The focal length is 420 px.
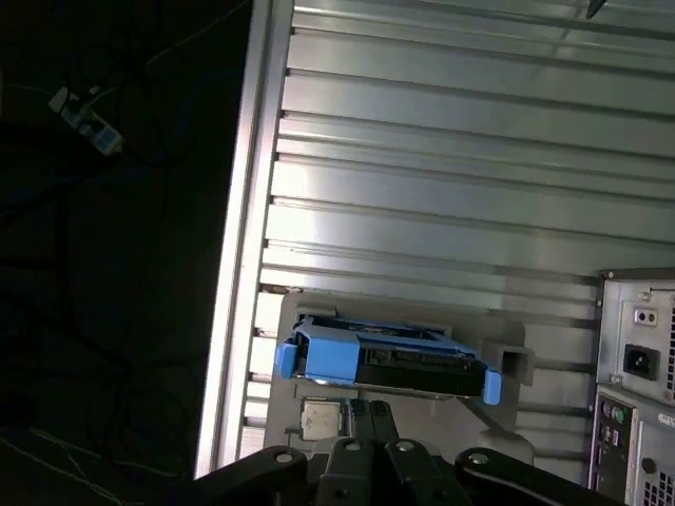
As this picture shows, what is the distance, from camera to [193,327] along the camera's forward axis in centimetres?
119.7

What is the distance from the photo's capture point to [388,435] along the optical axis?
126 millimetres

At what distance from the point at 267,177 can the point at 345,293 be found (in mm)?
127

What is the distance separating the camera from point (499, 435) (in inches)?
9.21

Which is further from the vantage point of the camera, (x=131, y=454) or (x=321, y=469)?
(x=131, y=454)

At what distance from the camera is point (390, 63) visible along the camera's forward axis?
0.39 m

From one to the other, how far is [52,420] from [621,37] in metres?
1.50

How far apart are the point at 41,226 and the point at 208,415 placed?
1.13m

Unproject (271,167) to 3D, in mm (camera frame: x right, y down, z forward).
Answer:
(-60, -83, 381)

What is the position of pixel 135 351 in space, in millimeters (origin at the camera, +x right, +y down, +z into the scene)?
(-580, 268, 1191)

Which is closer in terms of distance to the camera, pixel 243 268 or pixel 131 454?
pixel 243 268

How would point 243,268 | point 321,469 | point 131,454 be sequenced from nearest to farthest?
point 321,469 < point 243,268 < point 131,454

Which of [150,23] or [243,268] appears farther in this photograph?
[150,23]

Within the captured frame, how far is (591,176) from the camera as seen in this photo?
1.263ft

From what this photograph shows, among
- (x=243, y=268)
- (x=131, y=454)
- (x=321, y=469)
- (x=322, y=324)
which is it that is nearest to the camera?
(x=321, y=469)

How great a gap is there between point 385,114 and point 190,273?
96.0 centimetres

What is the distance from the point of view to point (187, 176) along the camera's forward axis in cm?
121.7

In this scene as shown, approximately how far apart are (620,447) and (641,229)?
195 mm

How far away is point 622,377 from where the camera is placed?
13.84 inches

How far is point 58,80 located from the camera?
121.0 centimetres

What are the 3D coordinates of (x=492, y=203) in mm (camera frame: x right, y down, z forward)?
(142, -50, 382)

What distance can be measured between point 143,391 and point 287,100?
1.09 m

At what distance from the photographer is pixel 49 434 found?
3.880ft
